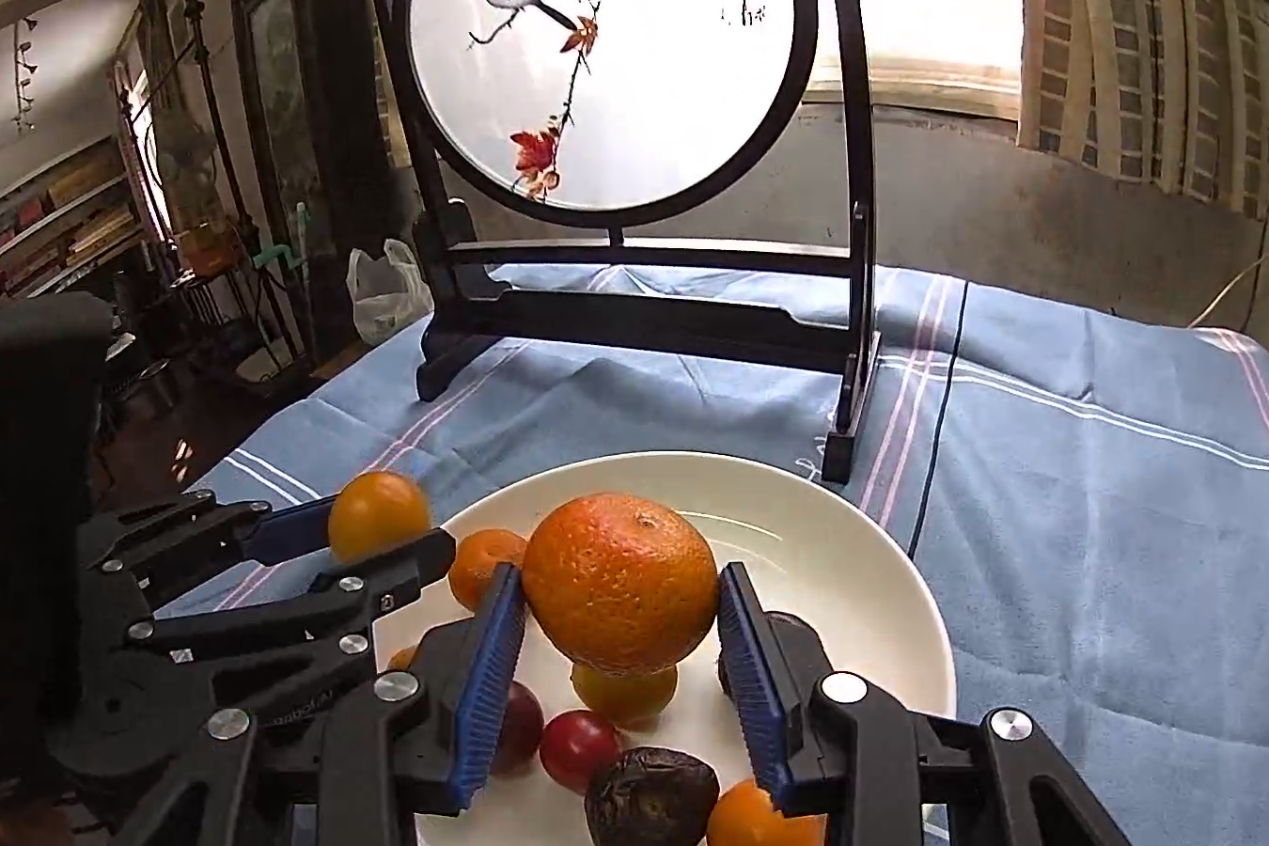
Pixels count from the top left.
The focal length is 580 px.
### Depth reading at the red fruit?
Its depth is about 18.5 cm.

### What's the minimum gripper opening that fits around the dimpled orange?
That'd be about 3.9 cm.

